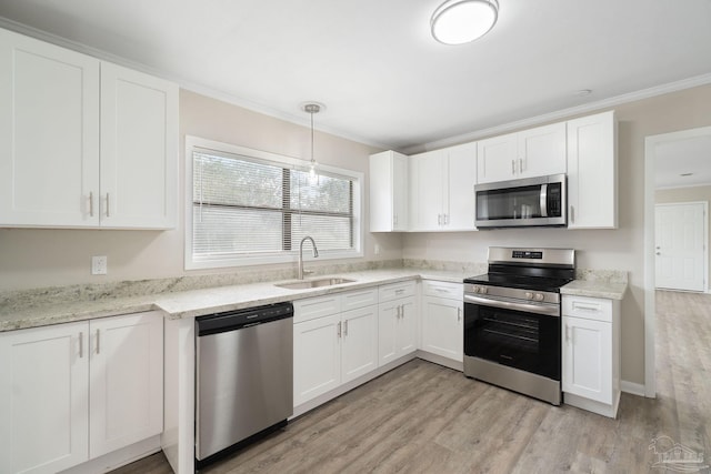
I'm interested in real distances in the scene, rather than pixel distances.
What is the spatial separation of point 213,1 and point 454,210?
9.29ft

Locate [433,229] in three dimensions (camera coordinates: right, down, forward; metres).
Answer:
(0.92, -0.09, 3.82)

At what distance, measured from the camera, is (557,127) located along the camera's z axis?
290 centimetres

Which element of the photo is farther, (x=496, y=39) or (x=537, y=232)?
(x=537, y=232)

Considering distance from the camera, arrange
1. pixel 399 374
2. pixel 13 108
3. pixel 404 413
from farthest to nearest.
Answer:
pixel 399 374 → pixel 404 413 → pixel 13 108

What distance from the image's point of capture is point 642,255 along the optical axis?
9.05 feet

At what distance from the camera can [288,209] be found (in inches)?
128

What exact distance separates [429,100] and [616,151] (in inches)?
63.0

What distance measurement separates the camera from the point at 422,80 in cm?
250

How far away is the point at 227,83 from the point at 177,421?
2.34 metres

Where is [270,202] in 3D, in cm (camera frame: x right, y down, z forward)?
(-81, -33, 311)

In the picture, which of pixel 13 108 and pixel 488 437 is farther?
pixel 488 437

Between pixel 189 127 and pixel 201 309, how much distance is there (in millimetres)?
1502

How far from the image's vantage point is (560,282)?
2.90 metres

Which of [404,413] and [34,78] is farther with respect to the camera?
[404,413]

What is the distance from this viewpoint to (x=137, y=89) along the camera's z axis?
2.03m

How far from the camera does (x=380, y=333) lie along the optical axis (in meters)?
3.10

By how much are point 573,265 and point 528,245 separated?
0.45 m

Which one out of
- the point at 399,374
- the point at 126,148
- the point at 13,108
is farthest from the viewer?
the point at 399,374

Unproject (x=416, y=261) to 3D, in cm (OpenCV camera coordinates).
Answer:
(81, 33, 436)

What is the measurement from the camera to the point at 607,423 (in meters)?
2.35

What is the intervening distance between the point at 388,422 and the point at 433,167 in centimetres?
269

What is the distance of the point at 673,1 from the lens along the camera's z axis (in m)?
1.68
